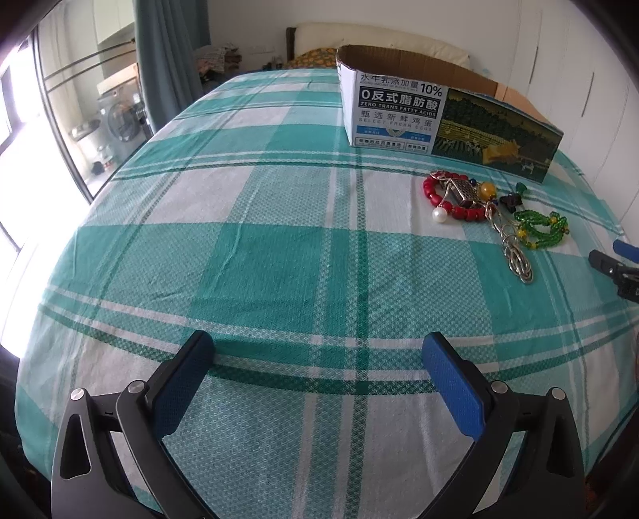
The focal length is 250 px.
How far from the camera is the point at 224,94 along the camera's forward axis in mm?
396

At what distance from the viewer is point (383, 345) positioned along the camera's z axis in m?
0.11

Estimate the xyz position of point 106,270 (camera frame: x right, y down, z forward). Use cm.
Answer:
(-15.9, 0.5, 13.6)

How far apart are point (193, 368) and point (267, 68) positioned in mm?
2674

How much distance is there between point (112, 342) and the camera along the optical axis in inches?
4.14

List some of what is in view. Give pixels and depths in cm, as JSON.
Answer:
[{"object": "cloth", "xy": [248, 256], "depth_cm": 14.3}]

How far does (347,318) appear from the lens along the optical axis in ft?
0.40

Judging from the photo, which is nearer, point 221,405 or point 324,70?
point 221,405

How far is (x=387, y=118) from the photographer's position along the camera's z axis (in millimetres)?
197

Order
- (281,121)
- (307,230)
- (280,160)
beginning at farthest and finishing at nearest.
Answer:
(281,121) → (280,160) → (307,230)

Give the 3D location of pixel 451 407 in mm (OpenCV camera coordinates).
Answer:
(51, 54, 72)

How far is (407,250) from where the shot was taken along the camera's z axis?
146mm

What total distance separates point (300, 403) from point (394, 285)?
0.08 metres

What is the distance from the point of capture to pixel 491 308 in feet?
0.40

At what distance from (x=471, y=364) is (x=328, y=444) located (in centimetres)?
6.7

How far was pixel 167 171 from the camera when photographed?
21.1cm

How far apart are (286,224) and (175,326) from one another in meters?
0.09

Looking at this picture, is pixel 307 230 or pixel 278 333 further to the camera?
pixel 307 230
